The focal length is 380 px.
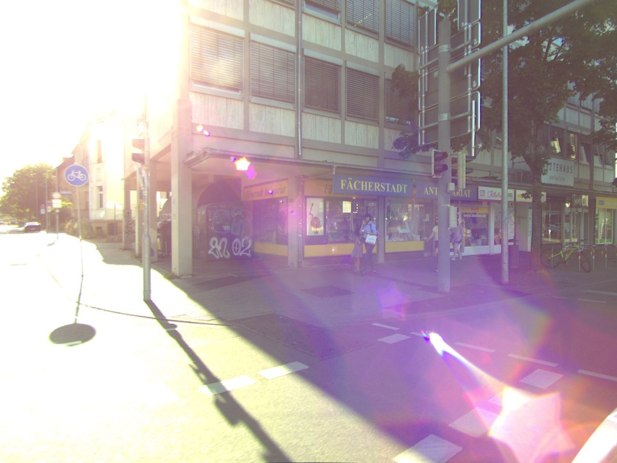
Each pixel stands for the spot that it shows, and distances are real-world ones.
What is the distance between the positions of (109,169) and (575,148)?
33.1m

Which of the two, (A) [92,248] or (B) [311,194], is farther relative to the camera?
(A) [92,248]

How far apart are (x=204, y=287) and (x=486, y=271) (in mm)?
8428

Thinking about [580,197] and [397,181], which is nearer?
[397,181]

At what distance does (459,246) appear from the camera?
1521 cm

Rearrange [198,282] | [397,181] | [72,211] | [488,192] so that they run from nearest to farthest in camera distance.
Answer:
[198,282], [397,181], [488,192], [72,211]

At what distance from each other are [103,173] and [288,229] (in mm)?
25155

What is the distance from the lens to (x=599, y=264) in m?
13.8

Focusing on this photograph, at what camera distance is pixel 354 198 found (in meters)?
14.4

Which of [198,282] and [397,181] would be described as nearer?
[198,282]

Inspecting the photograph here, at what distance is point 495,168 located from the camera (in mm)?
18050

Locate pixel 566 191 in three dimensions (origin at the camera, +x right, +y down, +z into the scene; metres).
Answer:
(13.36, -2.01, 19.65)

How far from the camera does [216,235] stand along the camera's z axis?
14.2 m

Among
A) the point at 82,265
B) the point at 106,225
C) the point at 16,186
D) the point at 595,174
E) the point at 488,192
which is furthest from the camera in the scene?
the point at 16,186

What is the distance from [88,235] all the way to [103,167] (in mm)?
5544

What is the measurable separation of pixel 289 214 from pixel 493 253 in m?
9.75

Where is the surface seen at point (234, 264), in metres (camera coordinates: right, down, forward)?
(-2.41, 1.03, 12.57)

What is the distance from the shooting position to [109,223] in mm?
30550

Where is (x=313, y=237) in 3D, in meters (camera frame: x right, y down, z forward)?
(0.15, 0.20, 12.58)

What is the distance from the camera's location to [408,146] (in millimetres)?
12210

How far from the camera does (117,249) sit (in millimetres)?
20037

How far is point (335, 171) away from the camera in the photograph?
1103 cm

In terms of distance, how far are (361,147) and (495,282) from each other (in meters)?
6.28
